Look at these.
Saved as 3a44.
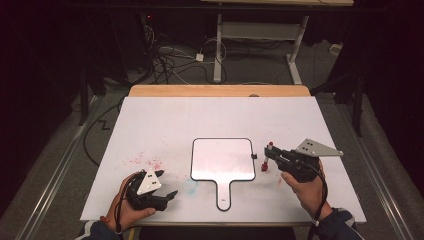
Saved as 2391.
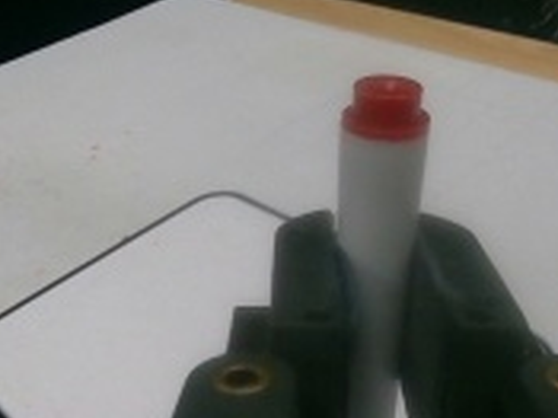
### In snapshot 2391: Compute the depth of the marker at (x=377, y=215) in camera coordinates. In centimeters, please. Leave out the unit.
8.7

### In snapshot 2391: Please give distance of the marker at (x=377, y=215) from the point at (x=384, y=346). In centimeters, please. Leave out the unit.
1.9

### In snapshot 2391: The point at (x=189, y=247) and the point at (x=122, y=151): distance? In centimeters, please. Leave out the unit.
12.3

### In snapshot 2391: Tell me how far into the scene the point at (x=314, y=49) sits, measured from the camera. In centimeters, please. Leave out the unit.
53.5

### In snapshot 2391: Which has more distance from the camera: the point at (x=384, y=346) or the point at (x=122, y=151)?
point at (x=122, y=151)

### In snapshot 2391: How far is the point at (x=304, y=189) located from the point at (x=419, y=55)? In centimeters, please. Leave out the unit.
18.3

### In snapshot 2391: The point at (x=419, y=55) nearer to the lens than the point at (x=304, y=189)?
no

